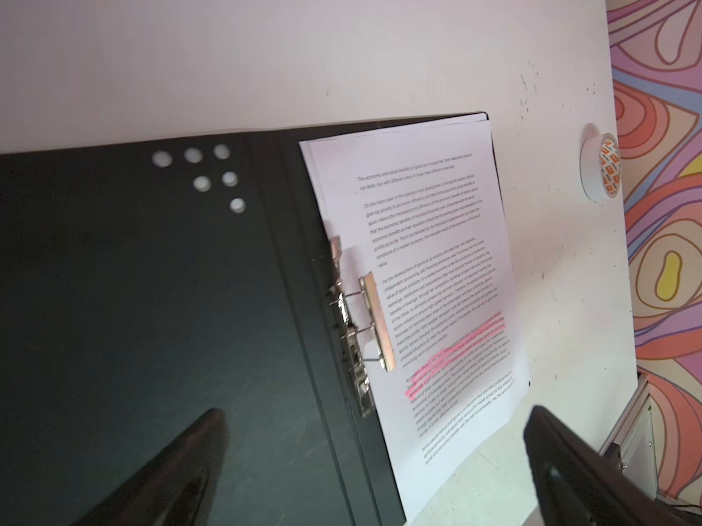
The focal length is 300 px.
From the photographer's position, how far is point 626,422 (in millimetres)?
534

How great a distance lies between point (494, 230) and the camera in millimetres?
316

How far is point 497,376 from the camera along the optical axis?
31.8 centimetres

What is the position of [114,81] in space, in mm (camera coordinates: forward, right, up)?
(156, -117, 85)

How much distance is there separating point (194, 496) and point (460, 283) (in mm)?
258

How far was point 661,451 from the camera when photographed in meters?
0.62

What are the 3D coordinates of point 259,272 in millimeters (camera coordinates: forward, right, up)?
(193, -56, -6)

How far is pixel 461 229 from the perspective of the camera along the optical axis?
11.40 inches

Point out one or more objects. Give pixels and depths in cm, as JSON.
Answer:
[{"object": "open folder", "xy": [125, 297], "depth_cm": 16.0}, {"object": "metal clip", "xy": [376, 319], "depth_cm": 23.2}]

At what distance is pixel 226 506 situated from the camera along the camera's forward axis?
18.6 cm

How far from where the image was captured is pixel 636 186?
542 mm

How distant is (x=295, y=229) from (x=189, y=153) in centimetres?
7.1

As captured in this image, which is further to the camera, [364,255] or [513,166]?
[513,166]

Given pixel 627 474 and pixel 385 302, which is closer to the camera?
pixel 385 302

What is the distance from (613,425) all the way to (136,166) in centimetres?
74.4

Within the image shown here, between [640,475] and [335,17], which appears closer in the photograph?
[335,17]

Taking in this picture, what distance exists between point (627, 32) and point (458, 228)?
22.55 inches

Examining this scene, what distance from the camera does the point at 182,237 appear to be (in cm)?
17.2
